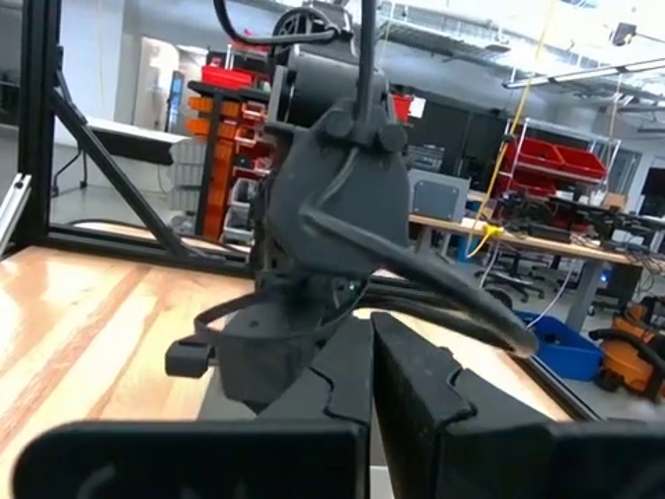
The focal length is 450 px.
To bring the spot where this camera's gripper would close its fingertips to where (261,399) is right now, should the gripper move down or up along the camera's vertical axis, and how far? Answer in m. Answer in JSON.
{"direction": "down", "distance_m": 0.055}

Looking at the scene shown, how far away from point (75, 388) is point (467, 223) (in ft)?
7.418

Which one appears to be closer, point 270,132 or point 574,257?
point 270,132

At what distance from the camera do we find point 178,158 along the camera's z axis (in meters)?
2.725

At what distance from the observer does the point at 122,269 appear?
66.5 centimetres

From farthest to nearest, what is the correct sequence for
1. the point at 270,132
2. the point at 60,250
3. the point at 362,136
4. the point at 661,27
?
the point at 661,27 → the point at 60,250 → the point at 270,132 → the point at 362,136

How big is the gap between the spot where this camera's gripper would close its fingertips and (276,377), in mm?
119

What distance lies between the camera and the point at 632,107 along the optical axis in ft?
16.549

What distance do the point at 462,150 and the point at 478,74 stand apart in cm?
101.2

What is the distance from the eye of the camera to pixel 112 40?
4.543m

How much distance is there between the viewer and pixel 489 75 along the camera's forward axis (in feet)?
16.582

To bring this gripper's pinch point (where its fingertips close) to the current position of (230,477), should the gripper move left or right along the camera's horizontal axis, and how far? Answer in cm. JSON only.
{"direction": "left", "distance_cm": 1.7}

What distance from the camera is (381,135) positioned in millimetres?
191

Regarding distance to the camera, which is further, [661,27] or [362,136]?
[661,27]

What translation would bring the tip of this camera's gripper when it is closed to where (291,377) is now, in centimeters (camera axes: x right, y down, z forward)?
(-2.9, 4.2, 10.4)

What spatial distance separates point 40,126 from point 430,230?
2.149 meters

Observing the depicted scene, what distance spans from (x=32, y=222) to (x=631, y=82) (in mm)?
5982

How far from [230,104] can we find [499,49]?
371.3cm

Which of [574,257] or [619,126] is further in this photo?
[619,126]

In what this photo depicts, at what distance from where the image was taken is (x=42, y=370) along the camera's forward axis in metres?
0.397

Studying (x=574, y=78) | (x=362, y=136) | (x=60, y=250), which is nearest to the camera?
(x=362, y=136)

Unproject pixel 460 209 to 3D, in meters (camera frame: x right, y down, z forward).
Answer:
(0.668, -0.206, 2.347)

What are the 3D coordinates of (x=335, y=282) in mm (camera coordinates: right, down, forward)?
(2, 18, 251)

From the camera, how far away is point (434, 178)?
231.6 centimetres

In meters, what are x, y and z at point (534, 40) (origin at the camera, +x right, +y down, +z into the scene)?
(2.167, -2.243, 4.823)

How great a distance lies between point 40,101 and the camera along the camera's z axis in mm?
623

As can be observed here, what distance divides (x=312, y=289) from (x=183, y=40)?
17.293 feet
